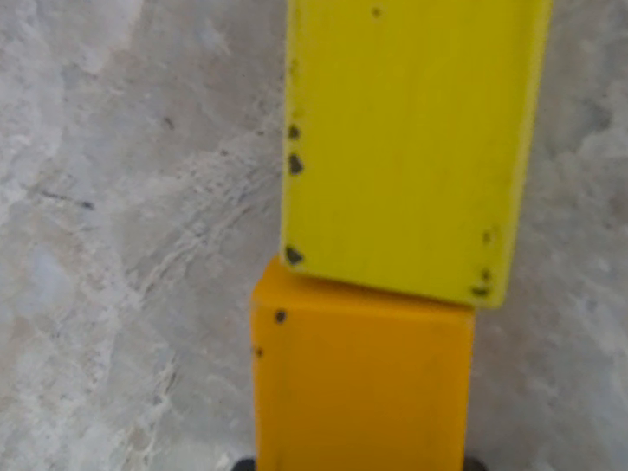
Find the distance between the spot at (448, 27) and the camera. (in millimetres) 60 mm
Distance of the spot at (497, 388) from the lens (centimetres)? 9.1 cm
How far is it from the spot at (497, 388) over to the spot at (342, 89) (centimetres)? 5.2 cm
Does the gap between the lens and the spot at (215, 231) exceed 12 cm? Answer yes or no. no
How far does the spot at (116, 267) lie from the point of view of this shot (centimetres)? 10.3 cm
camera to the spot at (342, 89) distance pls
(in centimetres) 6.6 cm
